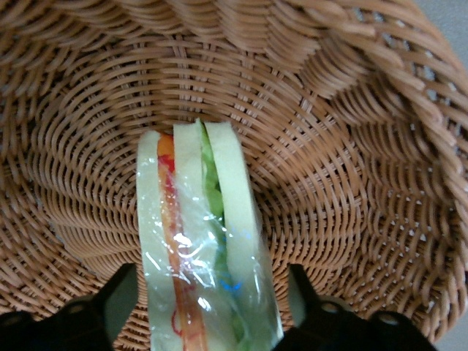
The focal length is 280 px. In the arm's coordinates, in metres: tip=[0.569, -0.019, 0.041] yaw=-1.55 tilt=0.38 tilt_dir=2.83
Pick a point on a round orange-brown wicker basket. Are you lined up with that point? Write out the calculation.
Round orange-brown wicker basket: at (341, 94)
Where the gripper would land: (221, 240)
Error right in the picture ≈ 0.057 m
Error up in the picture ≈ 0.098 m
Picture right, in the arm's axes = (cos(yaw), sin(yaw)) = (cos(-1.55), sin(-1.55)) = (0.021, -1.000)
Picture up, in the arm's axes = (-sin(yaw), cos(yaw)) = (1.000, 0.021)
Move = error right × picture right + error up × picture up = 0.057 × (0.021, -1.000) + 0.098 × (1.000, 0.021) = (0.099, -0.055) m
Target = tip + move = (0.569, -0.019) + (0.099, -0.055) = (0.668, -0.074) m
Distance to move = √(0.099² + (-0.055)²) = 0.113 m
Lined up (within 0.02 m)? 0.113 ≥ 0.02, so no
